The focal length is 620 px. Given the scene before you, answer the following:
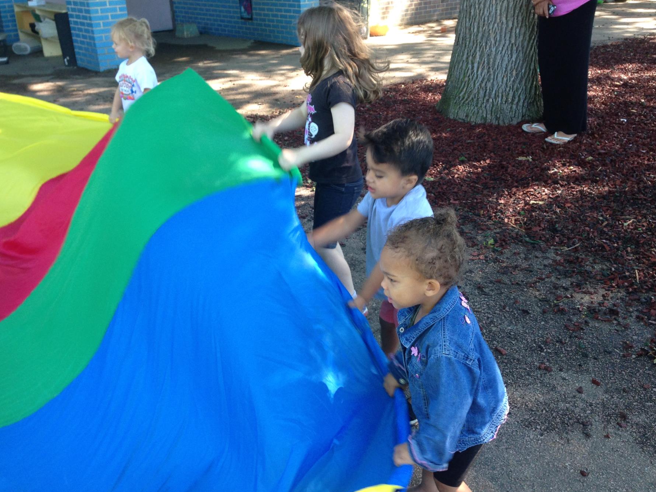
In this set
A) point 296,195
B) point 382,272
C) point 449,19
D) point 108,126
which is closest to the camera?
point 382,272

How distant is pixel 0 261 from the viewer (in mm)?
3561

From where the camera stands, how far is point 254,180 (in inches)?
106

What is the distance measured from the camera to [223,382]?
2216 millimetres

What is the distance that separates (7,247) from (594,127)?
18.4ft

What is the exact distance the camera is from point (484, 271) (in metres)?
4.14

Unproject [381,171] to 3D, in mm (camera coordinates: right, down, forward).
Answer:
(217, -303, 2518)

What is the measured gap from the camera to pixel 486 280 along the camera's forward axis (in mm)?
4023

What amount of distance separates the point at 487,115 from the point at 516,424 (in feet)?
15.3

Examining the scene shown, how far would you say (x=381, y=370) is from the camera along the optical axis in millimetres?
2522

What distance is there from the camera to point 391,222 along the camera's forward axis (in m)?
2.61

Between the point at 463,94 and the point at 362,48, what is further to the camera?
the point at 463,94

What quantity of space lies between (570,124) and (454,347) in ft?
16.2

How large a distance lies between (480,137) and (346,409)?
481 cm

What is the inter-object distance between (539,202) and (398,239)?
3399mm

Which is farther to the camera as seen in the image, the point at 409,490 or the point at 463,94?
the point at 463,94

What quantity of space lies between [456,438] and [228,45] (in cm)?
1166

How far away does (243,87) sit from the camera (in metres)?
8.99

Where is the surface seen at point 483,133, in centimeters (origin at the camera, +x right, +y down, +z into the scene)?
(165, -118, 658)

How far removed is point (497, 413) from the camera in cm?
205

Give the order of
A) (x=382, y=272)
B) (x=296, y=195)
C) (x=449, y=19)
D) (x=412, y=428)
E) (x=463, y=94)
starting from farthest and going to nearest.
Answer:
(x=449, y=19) > (x=463, y=94) > (x=296, y=195) > (x=412, y=428) > (x=382, y=272)

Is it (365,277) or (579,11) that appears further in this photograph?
(579,11)

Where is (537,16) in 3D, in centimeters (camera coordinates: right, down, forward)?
(211, -231, 628)
